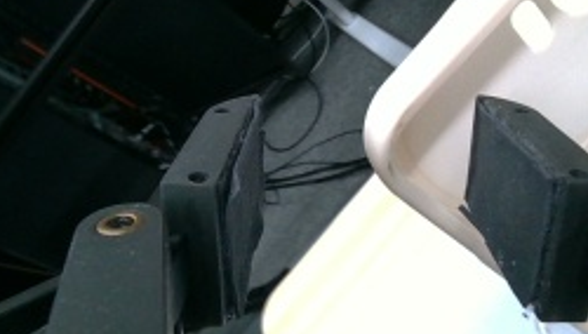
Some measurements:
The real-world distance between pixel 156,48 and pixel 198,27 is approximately 0.15m.
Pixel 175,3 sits 1.45m from the camera.
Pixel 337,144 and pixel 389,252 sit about 1.12m from each other.
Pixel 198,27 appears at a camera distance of 1.53m.
